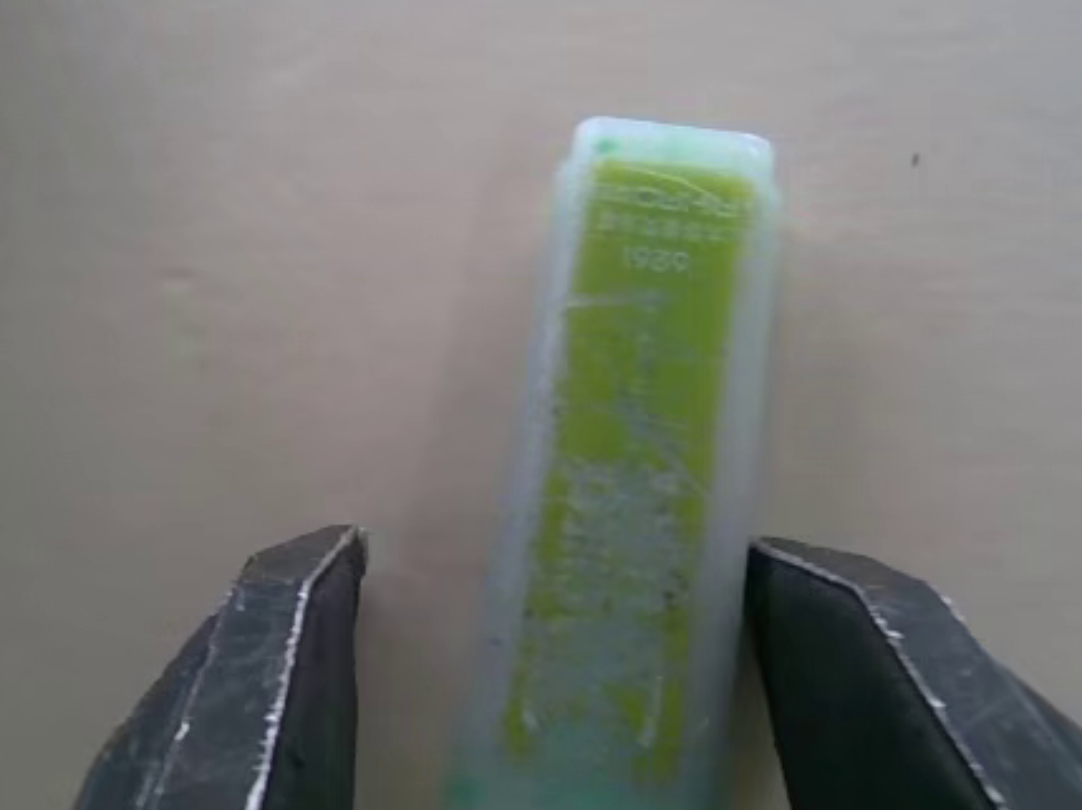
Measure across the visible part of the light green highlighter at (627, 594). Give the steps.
Actual size ~ 2.2 cm
Opposite edges: (493, 581), (737, 606)
Size in the image = sqrt((737 - 493)**2 + (606 - 581)**2) = 245 px
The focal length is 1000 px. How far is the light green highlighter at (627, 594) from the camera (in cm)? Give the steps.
Distance = focal length * actual size / size in the image = 1000 * 2.2 / 245 = 9.0 cm
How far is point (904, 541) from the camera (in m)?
0.109
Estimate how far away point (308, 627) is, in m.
0.076
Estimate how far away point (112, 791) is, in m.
0.062
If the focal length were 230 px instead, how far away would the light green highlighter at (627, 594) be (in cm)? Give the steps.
Distance = focal length * actual size / size in the image = 230 * 2.2 / 245 = 2.1 cm
